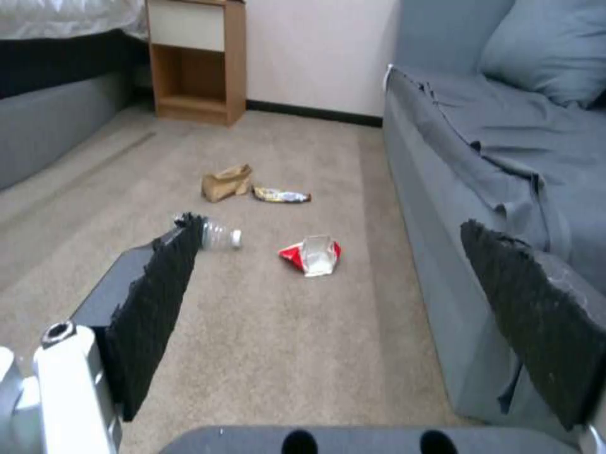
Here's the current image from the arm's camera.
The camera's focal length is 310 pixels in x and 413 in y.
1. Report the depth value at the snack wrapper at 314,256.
772mm
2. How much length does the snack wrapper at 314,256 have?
142mm
